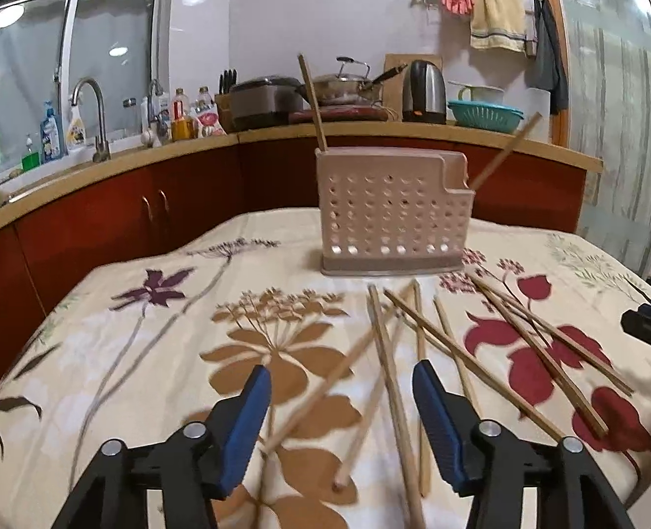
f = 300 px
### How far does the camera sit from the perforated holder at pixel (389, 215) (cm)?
33 cm.

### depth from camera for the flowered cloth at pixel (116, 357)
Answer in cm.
24 cm.

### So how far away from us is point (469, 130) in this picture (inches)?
25 in.

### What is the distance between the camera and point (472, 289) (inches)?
13 in.

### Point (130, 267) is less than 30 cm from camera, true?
No.

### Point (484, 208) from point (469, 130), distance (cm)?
21 cm.

